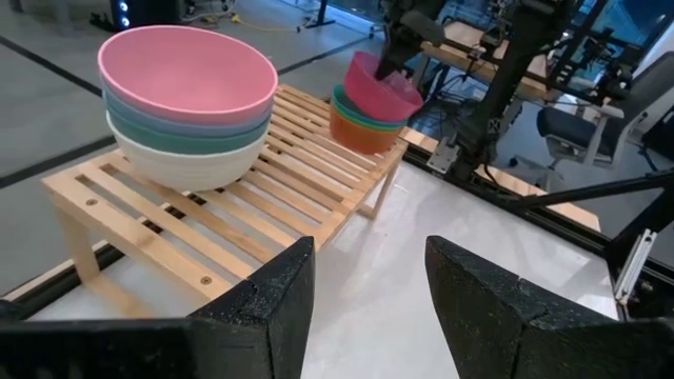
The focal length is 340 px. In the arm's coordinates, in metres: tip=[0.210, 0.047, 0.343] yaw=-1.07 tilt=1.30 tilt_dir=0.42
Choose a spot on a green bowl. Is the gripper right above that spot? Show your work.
Green bowl: pixel (352, 108)
Going straight down, the gripper lands: below the image
Error right in the image ≈ 0.032 m
Error up in the image ≈ 0.376 m
Image right, in the arm's axes = (cos(yaw), sin(yaw)) = (cos(-1.07), sin(-1.07)) = (0.480, -0.877)
Image up, in the arm's axes = (-sin(yaw), cos(yaw)) = (0.877, 0.480)
Move = error right × image right + error up × image up = 0.032 × (0.480, -0.877) + 0.376 × (0.877, 0.480) = (0.345, 0.152) m
New position = tip + move = (0.210, 0.047) + (0.345, 0.152) = (0.555, 0.199) m
Distance to move = √(0.345² + 0.152²) = 0.377 m
Lined up (within 0.02 m)? 0.377 ≥ 0.02, so no
